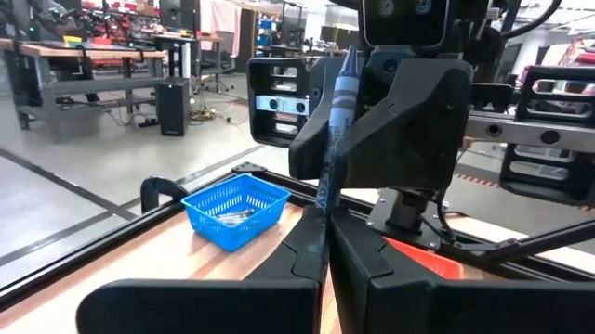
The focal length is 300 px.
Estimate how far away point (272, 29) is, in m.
5.335
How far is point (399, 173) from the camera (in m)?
0.129
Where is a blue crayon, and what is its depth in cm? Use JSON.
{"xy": [348, 79], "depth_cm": 11.4}
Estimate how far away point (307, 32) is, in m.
5.273
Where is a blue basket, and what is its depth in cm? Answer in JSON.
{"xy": [244, 193], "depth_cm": 58.7}
